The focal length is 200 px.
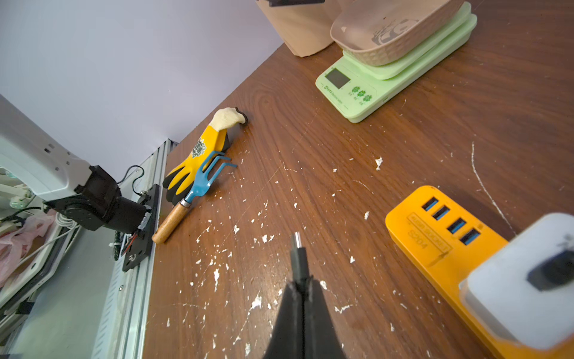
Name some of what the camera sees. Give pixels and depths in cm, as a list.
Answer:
- dark plug (297, 251): 9.5 cm
- white adapter (522, 279): 8.2 cm

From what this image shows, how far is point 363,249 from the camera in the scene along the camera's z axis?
0.196 m

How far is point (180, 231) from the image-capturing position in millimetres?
377

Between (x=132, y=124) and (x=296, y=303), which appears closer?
(x=296, y=303)

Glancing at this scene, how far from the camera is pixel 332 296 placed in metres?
0.190

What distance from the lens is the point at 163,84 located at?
59.0cm

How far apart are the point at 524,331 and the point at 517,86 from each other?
224 millimetres

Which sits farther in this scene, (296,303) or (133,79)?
(133,79)

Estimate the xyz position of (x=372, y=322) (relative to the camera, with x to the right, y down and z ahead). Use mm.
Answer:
(62, 108, 165)

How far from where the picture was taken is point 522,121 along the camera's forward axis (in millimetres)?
179

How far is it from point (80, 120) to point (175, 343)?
673 millimetres

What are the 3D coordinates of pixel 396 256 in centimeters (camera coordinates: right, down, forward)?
(8.8, 6.2, 17.9)

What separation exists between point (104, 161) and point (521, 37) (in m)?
0.996

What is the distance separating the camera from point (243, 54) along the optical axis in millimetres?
605

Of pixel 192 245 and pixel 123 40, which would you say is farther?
pixel 123 40

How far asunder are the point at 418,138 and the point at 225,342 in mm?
301

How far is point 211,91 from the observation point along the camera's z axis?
25.08 inches

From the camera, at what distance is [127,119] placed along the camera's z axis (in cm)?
61.6
